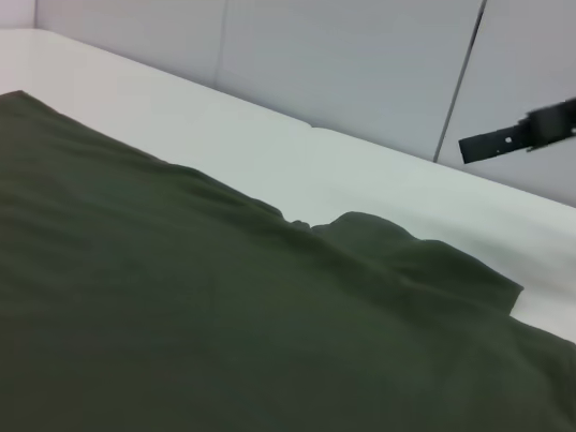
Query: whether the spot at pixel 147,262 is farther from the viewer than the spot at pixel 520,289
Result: No.
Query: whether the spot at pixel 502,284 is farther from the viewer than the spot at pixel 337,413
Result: Yes.
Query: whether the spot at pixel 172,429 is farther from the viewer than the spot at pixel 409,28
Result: No.
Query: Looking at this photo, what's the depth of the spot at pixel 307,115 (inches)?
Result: 40.6 inches.
